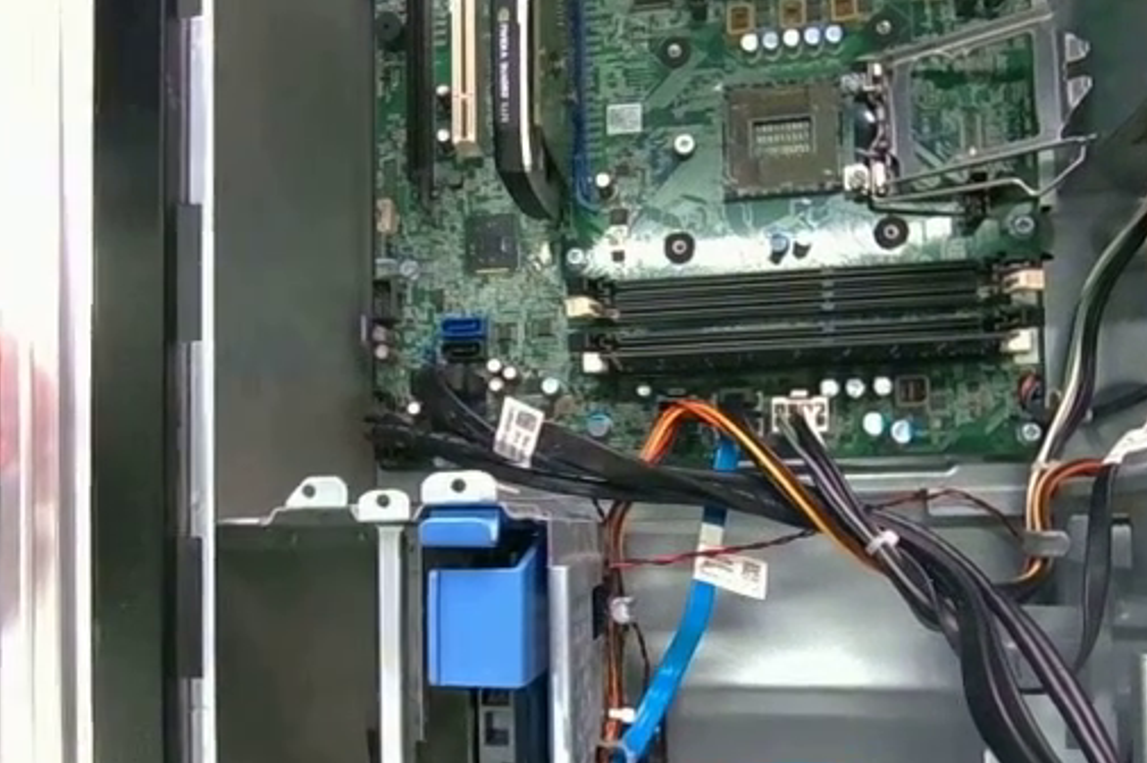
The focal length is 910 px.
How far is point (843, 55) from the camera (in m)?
0.326
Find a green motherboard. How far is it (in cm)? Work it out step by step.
Position in the image: (718, 257)
Edge pixels: (379, 194), (1040, 200)
Apparent size = √((1040 - 379)² + (200 - 194)²) = 661 px
Actual size ≈ 24.4 cm
Distance from the camera = focal length · actual size / apparent size = 910 · 24.4 / 661 = 33.6 cm
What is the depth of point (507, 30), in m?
0.279
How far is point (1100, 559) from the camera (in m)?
0.243
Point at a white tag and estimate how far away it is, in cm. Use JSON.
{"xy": [521, 418], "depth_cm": 27.0}
